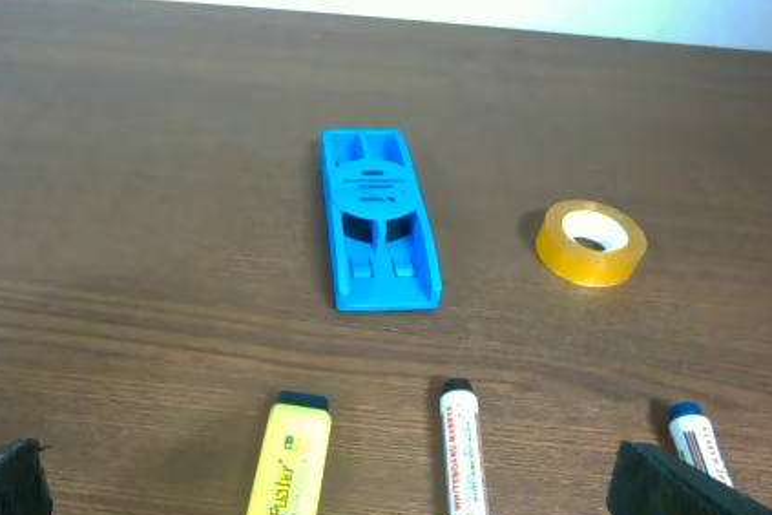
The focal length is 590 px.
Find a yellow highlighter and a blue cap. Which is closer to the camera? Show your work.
Yellow highlighter: at (285, 501), depth: about 22.0 cm
Blue cap: at (687, 411), depth: about 25.6 cm
Compare the depths: 22.0 < 25.6
Answer: yellow highlighter
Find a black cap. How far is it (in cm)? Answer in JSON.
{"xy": [457, 386], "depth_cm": 26.1}
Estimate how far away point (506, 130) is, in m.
0.45
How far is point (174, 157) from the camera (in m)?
0.40
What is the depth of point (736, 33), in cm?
57.8
